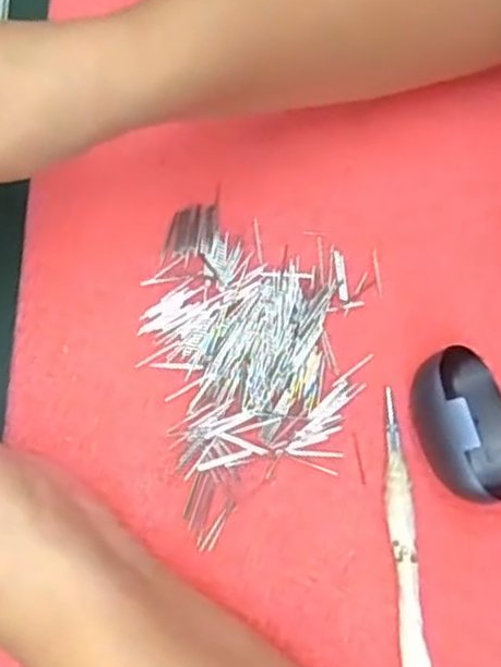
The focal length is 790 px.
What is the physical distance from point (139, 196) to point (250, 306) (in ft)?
0.243

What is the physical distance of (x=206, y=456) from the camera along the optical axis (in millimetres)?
328

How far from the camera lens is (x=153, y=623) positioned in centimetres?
26.9

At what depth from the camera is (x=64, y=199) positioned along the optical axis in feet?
1.174

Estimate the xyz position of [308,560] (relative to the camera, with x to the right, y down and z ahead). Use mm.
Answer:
(22, 85, 323)

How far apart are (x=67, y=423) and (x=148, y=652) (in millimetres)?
101

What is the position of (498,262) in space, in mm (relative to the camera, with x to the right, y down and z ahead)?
(109, -33, 348)

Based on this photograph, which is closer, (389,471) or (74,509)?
(74,509)

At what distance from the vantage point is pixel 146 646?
264 mm

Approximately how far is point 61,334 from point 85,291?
21mm

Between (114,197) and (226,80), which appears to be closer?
(226,80)

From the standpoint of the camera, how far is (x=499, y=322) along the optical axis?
342mm

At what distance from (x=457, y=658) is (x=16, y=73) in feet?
0.864

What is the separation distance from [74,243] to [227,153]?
81 mm

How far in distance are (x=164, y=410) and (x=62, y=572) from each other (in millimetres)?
85

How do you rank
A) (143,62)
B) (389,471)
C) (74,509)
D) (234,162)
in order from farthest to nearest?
1. (234,162)
2. (389,471)
3. (74,509)
4. (143,62)

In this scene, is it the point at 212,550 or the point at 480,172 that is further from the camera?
the point at 480,172

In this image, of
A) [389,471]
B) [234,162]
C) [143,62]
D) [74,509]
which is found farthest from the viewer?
[234,162]

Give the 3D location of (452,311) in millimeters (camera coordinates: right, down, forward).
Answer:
(86, -11, 342)

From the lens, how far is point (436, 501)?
32.9 centimetres

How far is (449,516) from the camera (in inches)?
12.90

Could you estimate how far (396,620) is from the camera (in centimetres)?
31.7

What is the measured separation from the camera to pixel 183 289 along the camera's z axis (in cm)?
34.3
